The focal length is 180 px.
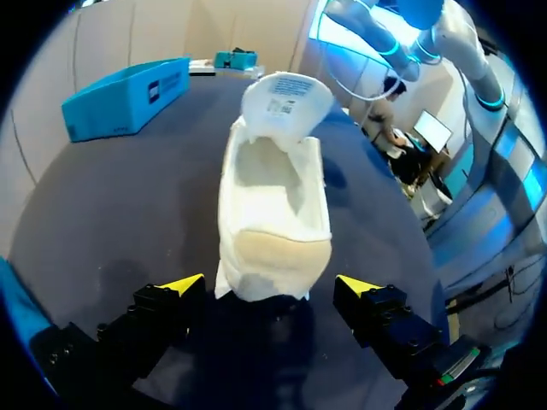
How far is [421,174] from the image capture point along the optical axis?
5.844 ft

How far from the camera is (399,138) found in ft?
4.850

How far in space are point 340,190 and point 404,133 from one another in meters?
2.422

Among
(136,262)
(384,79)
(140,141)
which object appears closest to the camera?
(136,262)

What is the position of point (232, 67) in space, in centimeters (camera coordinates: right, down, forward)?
(-33.9, -123.5, 118.5)

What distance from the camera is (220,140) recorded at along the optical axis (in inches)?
12.69

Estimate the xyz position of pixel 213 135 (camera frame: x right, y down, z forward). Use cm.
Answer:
(-11.9, -15.0, 33.2)

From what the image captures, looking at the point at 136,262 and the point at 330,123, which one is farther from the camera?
the point at 330,123

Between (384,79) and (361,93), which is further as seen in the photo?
(361,93)

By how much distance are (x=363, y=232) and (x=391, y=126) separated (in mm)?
1781

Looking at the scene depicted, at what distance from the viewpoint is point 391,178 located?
1.234 ft

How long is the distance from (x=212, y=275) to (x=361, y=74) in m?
2.276

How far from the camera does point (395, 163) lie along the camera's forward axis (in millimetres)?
1727

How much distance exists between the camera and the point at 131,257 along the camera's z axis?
157 mm

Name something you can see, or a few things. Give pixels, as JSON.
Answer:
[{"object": "shoe", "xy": [273, 213]}]

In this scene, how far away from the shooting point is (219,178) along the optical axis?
26.0 centimetres

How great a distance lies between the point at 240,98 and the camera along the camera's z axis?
502mm

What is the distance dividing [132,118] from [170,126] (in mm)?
100
